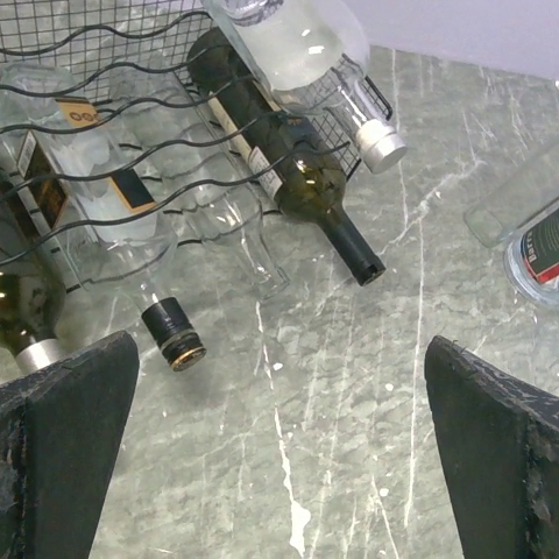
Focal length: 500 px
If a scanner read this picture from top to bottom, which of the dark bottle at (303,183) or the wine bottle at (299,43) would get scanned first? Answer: the wine bottle
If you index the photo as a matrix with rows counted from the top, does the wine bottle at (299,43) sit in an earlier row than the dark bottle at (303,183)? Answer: yes
